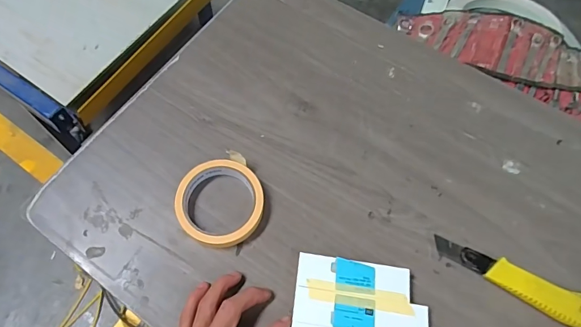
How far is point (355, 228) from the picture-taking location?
46.8cm

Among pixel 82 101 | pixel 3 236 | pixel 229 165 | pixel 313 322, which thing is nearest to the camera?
pixel 313 322

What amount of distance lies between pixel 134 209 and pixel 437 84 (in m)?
0.417

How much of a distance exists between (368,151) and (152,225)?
27.2 centimetres

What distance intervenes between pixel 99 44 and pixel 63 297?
82.3 cm

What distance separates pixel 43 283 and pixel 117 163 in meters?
1.036

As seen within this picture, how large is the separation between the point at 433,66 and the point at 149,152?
1.283 ft

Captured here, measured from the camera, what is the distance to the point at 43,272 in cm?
126.4

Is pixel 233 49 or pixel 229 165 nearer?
pixel 229 165

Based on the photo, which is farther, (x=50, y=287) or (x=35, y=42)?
(x=50, y=287)

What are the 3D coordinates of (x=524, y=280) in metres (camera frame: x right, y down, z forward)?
(0.235, 0.118, 0.433)

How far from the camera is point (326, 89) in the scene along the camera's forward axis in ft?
1.759

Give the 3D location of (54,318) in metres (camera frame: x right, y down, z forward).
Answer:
(-0.735, 0.483, 1.221)

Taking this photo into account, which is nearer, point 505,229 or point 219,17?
point 505,229

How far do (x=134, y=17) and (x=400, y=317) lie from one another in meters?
0.876

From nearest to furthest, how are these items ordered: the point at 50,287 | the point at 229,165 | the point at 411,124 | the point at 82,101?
the point at 229,165
the point at 411,124
the point at 82,101
the point at 50,287

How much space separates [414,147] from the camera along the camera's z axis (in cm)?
51.1

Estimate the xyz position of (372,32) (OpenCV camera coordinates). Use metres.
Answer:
(0.115, -0.186, 0.578)

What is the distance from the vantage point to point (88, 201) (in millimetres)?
459

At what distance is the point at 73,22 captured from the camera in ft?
3.035

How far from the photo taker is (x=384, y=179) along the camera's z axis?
1.618ft

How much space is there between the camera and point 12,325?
1207 mm

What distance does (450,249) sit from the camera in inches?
17.89
